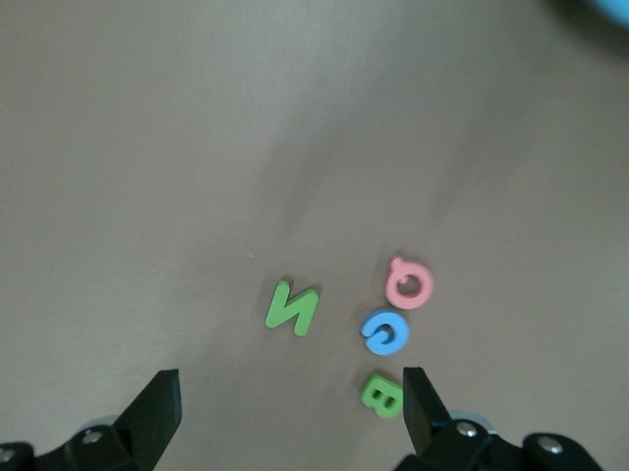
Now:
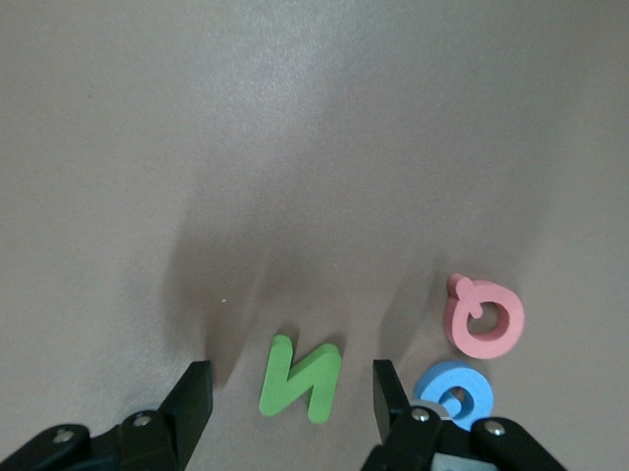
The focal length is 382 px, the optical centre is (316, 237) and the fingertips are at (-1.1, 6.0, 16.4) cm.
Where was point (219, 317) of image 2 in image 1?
[247, 265]
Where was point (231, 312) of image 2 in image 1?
[254, 263]
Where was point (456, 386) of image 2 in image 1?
[385, 323]
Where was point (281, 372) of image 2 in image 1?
[281, 302]
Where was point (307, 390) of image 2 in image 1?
[295, 315]
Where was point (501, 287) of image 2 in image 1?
[422, 266]
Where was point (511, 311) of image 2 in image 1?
[426, 281]
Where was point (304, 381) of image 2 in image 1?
[294, 309]
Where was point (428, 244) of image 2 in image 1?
[380, 235]
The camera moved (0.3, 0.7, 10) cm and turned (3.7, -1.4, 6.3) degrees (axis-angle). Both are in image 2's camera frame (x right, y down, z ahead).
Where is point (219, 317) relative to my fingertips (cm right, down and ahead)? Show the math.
Match in image 1: (247, 265)
Lens distortion: small
With the camera's turn undone = (247, 265) rotated by (-3.7, 1.4, -6.3) degrees = (261, 297)
Shift in x = 261 - 219 = 42 px
Pixels from centre = 261 - 316 = -55 px
Depth = (focal length * move right - pixels from centre * move ahead) / shift = (382 * 0.3 - (-55) * 10) / 42 = (114.6 - (-550)) / 42 = 664.6 / 42 = 15.8 cm
Right of the camera = (x - centre x) * depth / focal length = (219 - 316) * 15.8 / 382 = -4.0 cm
Down from the camera = (y - centre y) * depth / focal length = (317 - 237) * 15.8 / 382 = 3.3 cm
Offset = (right, down, depth) - fingertips = (-4.0, 3.3, 15.8) - (-1.1, 6.0, 16.4) = (-2.9, -2.7, -0.6) cm
Would closing now pinch that exact spot? no
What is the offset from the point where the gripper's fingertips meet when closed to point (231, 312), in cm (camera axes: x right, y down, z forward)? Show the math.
Match in image 1: (254, 263)
Lens distortion: small
With the camera's turn undone = (254, 263) rotated by (-3.7, 1.4, -6.3) degrees = (268, 294)
Shift in x = 268 - 231 = 37 px
Pixels from centre = 268 - 316 = -48 px
Depth = (focal length * move right - pixels from centre * move ahead) / shift = (382 * 0.3 - (-48) * 10) / 37 = (114.6 - (-480)) / 37 = 594.6 / 37 = 16.1 cm
Right of the camera = (x - centre x) * depth / focal length = (231 - 316) * 16.1 / 382 = -3.6 cm
Down from the camera = (y - centre y) * depth / focal length = (312 - 237) * 16.1 / 382 = 3.2 cm
Offset = (right, down, depth) - fingertips = (-3.6, 3.2, 16.1) - (-1.1, 6.0, 16.4) = (-2.5, -2.8, -0.3) cm
Would closing now pinch that exact spot? no
